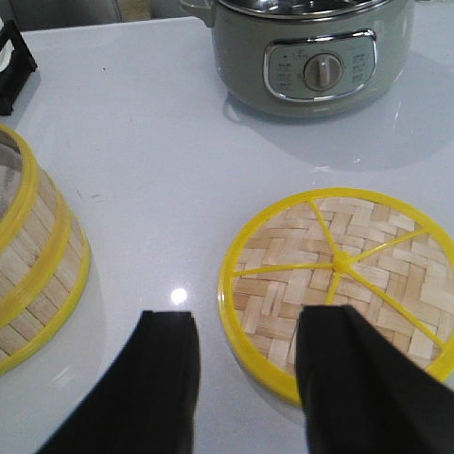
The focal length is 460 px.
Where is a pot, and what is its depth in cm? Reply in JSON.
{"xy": [300, 57], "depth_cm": 48.0}
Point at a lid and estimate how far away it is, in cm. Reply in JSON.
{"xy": [336, 246], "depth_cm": 40.6}
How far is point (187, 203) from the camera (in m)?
0.512
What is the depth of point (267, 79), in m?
0.512
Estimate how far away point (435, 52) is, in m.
0.630
